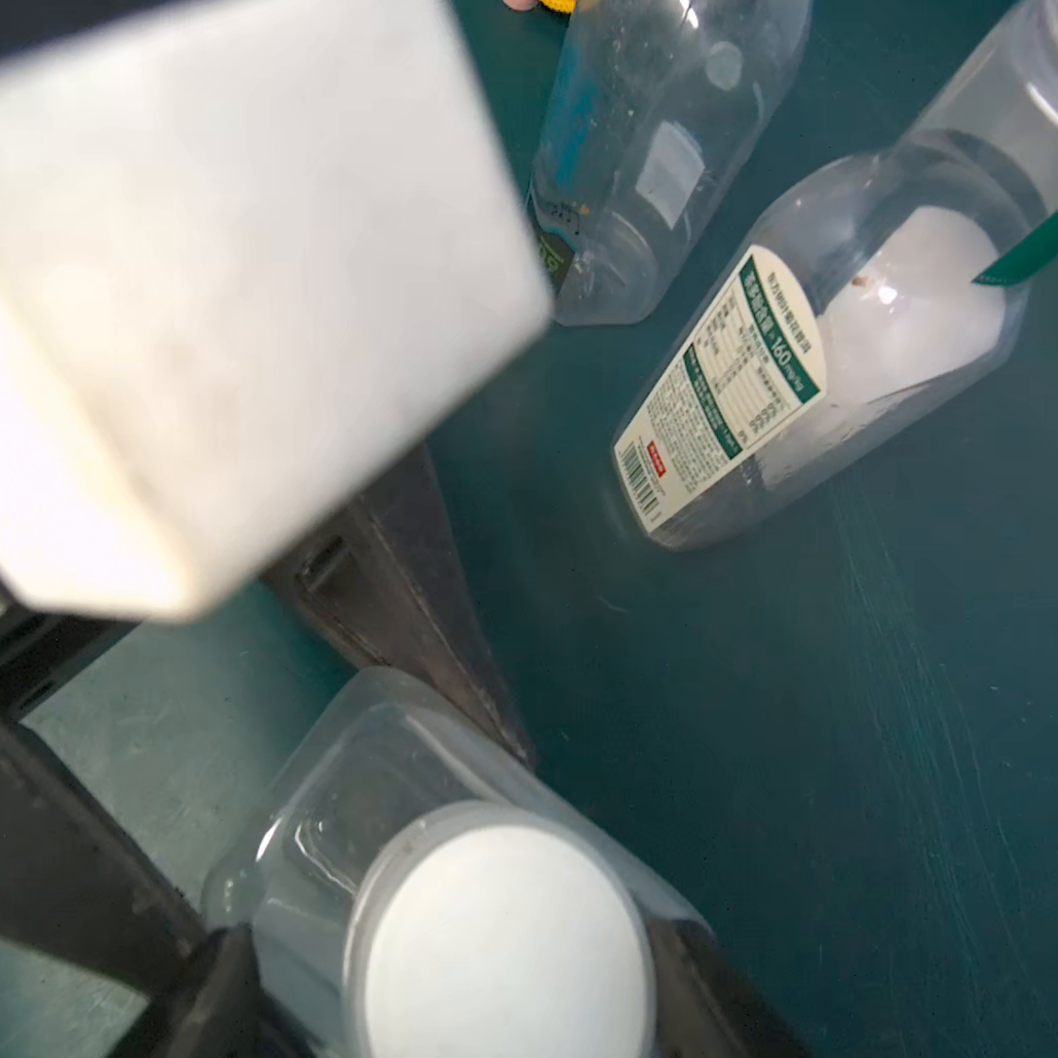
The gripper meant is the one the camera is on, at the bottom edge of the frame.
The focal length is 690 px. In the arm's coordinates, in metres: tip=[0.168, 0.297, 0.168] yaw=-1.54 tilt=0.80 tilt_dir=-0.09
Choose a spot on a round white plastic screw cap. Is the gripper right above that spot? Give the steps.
Round white plastic screw cap: at (501, 1004)
Going straight down, the gripper lands at: (443, 970)
Error right in the image ≈ 0.006 m
Error up in the image ≈ -0.002 m
Image right, in the arm's axes = (cos(yaw), sin(yaw)) = (cos(-1.54), sin(-1.54)) = (0.031, -1.000)
Image up, in the arm's axes = (-sin(yaw), cos(yaw)) = (1.000, 0.031)
Move = error right * image right + error up * image up = 0.006 * (0.031, -1.000) + (-0.002) * (1.000, 0.031) = (-0.002, -0.006) m
Goal = tip + move = (0.168, 0.297) + (-0.002, -0.006) = (0.166, 0.291) m
Distance to move = sqrt((-0.002)^2 + (-0.006)^2) = 0.006 m
Lined up (within 0.02 m)? 0.006 < 0.02, so yes
